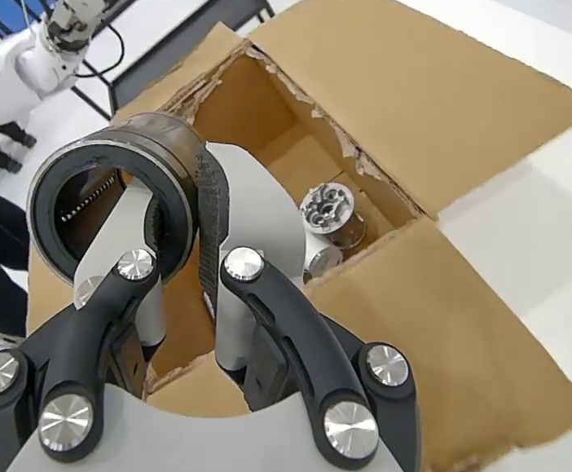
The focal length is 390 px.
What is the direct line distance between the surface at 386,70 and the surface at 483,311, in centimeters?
Somewhere around 18.9 cm.
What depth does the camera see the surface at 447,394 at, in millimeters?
Approximately 230 mm.
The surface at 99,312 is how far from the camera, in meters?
It's about 0.084 m away.
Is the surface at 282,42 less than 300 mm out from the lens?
no
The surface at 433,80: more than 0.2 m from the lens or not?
yes
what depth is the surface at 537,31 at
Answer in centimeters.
Close to 45.6 cm.
